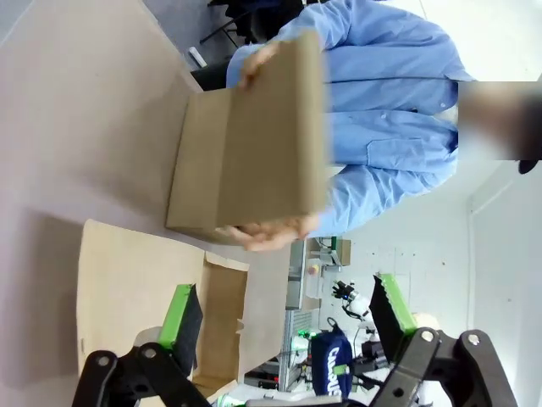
the spot at pixel (510, 180) observed depth (mm) ... 2745
camera-to-spot at pixel (222, 252) distance (mm) ... 658
range to the spot at pixel (74, 359) (mm) ... 277
the spot at pixel (146, 339) depth from viewpoint (mm) ... 101
the spot at pixel (494, 211) depth (mm) ... 3043
the spot at pixel (174, 194) depth from viewpoint (mm) ... 462
camera range to the spot at pixel (330, 85) (mm) ... 637
Distance (the spot at pixel (222, 252), the spot at pixel (494, 211)) (mm) ... 3704
